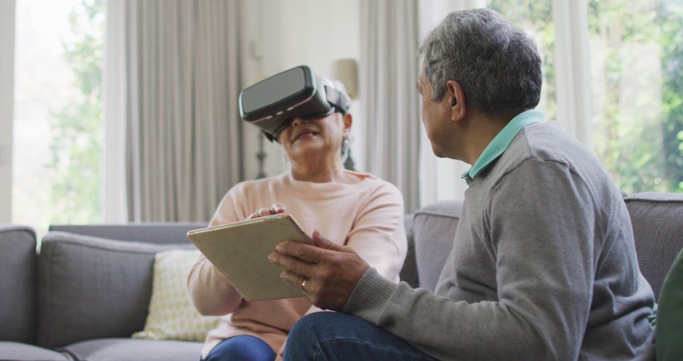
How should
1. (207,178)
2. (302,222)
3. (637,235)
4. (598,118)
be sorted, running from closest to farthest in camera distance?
(637,235), (302,222), (598,118), (207,178)

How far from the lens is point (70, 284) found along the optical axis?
87.1 inches

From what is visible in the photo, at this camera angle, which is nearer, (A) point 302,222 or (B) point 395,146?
(A) point 302,222

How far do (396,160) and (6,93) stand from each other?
231 centimetres

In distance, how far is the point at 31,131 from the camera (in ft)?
12.9

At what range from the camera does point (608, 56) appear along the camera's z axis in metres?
2.89

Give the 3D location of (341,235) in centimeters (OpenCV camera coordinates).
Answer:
(0, 14, 165)

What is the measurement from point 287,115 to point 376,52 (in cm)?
208

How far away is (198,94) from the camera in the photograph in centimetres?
420

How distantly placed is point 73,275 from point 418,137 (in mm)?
1876

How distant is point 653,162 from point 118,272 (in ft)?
7.33

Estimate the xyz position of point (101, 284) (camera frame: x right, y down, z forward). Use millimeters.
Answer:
(-844, 365, 2255)

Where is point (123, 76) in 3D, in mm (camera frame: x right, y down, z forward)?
(-1399, -670, 4110)

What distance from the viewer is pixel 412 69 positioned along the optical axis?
11.3 ft

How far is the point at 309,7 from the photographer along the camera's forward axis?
4.31 m

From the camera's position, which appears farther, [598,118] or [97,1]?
[97,1]

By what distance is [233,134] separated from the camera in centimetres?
430

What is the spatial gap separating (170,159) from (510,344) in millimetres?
3488

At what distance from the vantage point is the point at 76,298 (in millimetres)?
2208

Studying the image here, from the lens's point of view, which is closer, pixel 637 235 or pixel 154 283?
pixel 637 235

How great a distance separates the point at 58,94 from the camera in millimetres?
4047

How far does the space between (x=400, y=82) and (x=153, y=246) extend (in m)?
1.65

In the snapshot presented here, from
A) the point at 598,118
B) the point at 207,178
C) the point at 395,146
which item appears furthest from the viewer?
the point at 207,178
